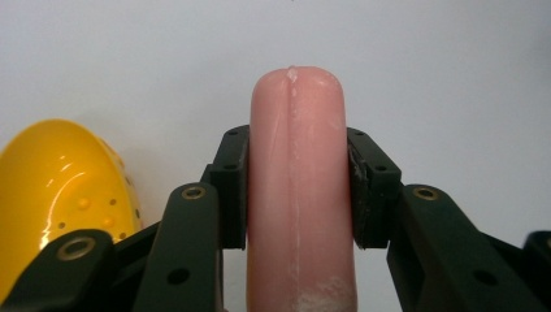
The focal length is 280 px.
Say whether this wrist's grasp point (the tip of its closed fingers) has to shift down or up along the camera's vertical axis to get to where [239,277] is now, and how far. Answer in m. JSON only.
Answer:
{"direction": "down", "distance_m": 0.082}

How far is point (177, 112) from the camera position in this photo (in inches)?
9.33

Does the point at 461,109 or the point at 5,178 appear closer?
the point at 5,178

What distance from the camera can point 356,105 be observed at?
25.7 centimetres

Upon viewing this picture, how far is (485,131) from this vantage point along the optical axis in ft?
0.854

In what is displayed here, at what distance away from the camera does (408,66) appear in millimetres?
279

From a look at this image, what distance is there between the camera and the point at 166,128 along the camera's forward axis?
0.231 meters

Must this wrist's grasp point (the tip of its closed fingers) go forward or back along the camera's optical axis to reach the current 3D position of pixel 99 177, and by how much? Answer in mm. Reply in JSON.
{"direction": "forward", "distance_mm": 71}

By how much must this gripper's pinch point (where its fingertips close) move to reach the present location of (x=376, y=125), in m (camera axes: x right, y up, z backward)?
(0.080, 0.029, -0.140)

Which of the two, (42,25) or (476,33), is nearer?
(42,25)

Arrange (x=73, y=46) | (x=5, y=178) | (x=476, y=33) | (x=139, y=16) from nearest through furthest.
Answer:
1. (x=5, y=178)
2. (x=73, y=46)
3. (x=139, y=16)
4. (x=476, y=33)

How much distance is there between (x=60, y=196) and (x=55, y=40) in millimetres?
161

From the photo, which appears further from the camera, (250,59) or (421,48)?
(421,48)

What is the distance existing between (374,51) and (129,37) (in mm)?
237

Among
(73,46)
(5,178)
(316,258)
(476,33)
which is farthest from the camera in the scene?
(476,33)

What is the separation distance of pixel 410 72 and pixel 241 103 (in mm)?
170

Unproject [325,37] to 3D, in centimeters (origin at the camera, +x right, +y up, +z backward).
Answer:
(5.0, 12.0, -28.4)

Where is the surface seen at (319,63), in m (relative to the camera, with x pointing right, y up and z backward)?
(0.042, 0.090, -0.271)

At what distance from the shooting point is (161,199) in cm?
21.0

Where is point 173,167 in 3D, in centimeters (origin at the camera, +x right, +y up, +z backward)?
(-8.0, -0.8, -22.0)

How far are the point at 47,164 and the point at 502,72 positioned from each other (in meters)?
0.403

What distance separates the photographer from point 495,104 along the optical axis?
0.273m

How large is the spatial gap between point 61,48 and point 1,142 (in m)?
0.094

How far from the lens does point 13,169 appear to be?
0.524 ft

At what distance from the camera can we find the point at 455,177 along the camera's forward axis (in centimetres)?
24.0

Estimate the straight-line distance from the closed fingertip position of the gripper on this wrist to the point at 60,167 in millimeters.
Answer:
159

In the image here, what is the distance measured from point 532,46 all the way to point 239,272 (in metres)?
0.384
